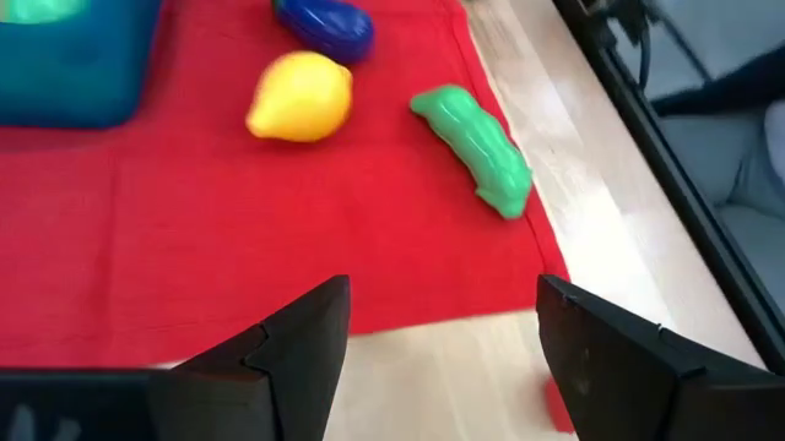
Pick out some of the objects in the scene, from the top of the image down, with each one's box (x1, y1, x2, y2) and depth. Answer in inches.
red cloth: [0, 0, 565, 365]; 6.7 in
blue plastic bin: [0, 0, 163, 129]; 6.5 in
purple toy eggplant: [274, 0, 374, 65]; 9.1 in
yellow toy lemon: [247, 51, 352, 142]; 7.4 in
green toy cucumber: [410, 86, 532, 219]; 8.1 in

